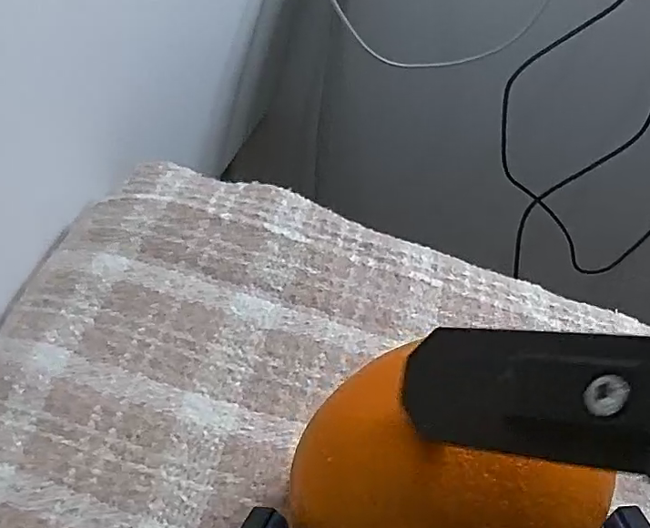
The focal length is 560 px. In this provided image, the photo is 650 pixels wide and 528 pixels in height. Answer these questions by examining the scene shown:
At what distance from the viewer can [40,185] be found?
174 millimetres

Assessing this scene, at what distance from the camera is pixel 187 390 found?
151 millimetres

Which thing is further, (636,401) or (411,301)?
(411,301)

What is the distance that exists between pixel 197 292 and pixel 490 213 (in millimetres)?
372

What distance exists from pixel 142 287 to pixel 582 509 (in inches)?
5.54

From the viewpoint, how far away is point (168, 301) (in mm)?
170

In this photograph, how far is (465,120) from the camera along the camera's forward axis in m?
0.44

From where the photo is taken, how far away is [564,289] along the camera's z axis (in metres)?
0.53

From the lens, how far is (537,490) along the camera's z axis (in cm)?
8.2

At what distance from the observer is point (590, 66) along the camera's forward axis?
1.252 ft

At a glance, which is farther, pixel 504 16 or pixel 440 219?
pixel 440 219

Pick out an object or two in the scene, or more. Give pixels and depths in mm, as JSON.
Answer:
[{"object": "pink checked cloth", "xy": [112, 383], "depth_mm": 147}]

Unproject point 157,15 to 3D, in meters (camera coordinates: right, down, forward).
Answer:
(-0.074, -0.107, 0.215)

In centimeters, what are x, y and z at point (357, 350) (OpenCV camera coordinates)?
(1.0, 2.7, 17.2)

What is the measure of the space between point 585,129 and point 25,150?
406mm

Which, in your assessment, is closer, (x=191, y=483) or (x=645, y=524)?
(x=645, y=524)

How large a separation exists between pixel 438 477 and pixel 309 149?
456mm

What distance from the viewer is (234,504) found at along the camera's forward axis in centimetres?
13.1
